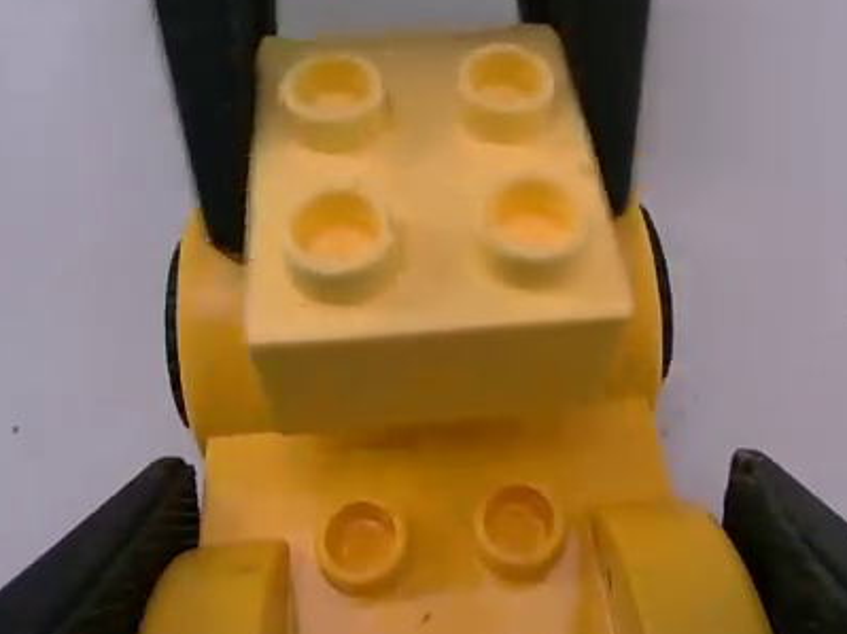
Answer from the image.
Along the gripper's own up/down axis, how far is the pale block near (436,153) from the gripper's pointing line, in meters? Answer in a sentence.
Shift 0.041 metres up to line up.
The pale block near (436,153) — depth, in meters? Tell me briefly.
0.081 metres or so.
